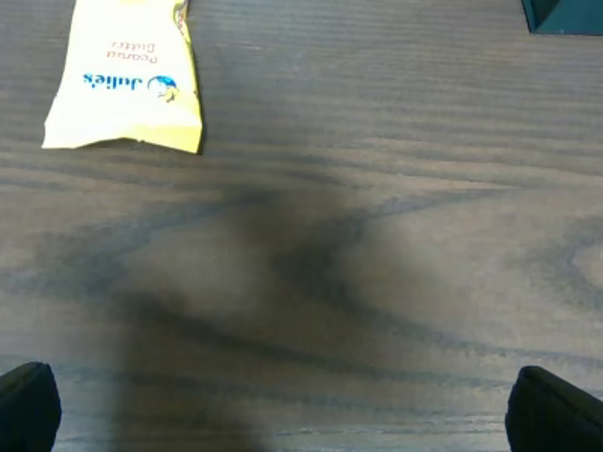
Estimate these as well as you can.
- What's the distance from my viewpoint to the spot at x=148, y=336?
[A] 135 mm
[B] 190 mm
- [B]
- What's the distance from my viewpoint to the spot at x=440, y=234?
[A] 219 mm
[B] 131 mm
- [A]
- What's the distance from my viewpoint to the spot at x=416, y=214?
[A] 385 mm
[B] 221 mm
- [B]
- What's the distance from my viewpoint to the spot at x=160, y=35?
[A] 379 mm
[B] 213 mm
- [B]
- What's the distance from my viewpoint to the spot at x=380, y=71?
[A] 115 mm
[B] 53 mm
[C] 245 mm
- [C]
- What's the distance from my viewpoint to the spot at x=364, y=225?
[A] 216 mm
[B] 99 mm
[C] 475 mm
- [A]
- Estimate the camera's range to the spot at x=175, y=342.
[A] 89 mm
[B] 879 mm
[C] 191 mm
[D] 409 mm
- [C]
